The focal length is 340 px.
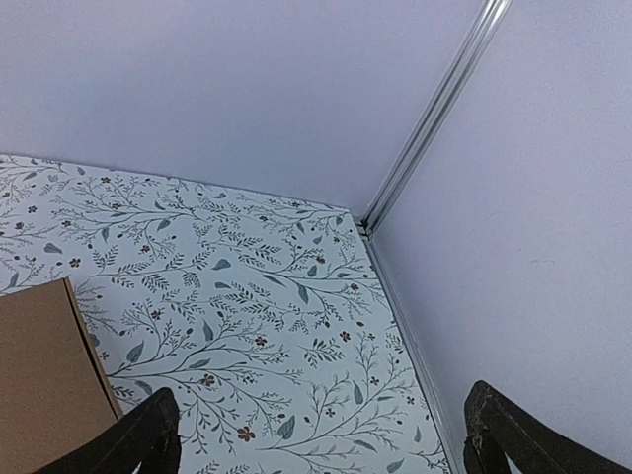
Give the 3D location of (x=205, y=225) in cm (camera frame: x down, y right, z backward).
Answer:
(-1.5, -18.2, -53.1)

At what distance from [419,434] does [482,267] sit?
26.0 centimetres

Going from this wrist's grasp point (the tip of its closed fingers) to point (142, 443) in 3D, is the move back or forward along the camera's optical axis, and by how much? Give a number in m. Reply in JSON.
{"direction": "back", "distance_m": 0.029}

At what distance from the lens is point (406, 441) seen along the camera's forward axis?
0.374 metres

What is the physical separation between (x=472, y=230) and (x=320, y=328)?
0.916 feet

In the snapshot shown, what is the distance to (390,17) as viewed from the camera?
0.462 meters

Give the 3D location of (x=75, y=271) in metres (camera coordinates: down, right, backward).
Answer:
(0.049, -0.323, -0.370)

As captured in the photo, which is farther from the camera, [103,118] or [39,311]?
[103,118]

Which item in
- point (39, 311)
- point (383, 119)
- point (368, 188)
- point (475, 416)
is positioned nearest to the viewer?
point (475, 416)

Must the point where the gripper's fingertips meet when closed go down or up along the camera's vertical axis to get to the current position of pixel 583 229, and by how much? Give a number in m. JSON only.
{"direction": "up", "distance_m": 0.059}

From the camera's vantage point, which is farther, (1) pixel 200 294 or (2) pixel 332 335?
(2) pixel 332 335

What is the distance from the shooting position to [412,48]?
0.507 metres

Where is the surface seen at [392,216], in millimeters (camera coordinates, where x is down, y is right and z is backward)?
(-38, 159, -701)

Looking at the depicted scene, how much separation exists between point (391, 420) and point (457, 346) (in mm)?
163

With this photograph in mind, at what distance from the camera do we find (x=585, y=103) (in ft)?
1.047

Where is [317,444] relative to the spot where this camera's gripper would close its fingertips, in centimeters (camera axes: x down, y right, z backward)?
(19.0, -0.1, -24.4)

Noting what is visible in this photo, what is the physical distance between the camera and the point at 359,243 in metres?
0.654

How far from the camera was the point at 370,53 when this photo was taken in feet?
1.650

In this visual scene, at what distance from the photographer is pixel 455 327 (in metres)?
0.488

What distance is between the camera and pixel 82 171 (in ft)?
1.640

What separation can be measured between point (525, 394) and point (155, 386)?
1.484 feet

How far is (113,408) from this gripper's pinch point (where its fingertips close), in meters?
0.250

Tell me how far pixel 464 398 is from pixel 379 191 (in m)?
0.449

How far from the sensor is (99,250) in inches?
16.12

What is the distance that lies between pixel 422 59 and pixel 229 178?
0.418 m

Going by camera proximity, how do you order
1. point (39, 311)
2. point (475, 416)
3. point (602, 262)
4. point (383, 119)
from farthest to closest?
point (383, 119)
point (602, 262)
point (39, 311)
point (475, 416)

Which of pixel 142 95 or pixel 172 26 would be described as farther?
pixel 142 95
